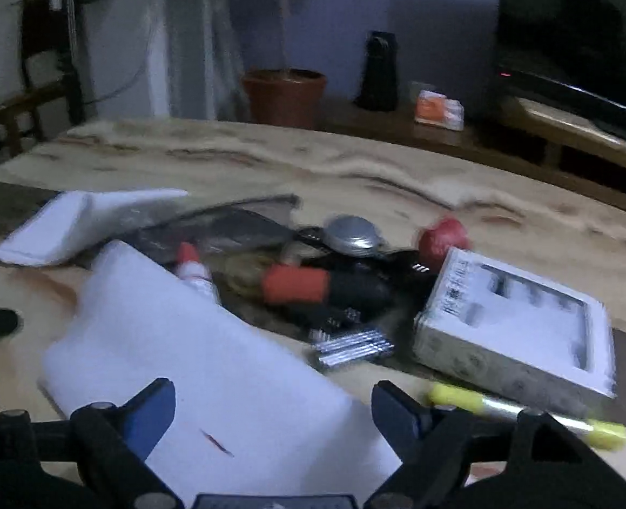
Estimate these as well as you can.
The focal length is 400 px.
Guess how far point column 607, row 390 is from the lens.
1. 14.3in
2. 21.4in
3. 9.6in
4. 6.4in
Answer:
4
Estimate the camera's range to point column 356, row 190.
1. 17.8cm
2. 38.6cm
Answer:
2
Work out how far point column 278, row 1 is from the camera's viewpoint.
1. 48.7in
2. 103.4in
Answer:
1
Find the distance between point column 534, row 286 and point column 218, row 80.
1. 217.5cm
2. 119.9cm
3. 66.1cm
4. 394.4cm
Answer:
2
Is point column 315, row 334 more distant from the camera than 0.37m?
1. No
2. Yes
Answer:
1
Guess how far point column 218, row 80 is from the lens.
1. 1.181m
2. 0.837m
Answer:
1
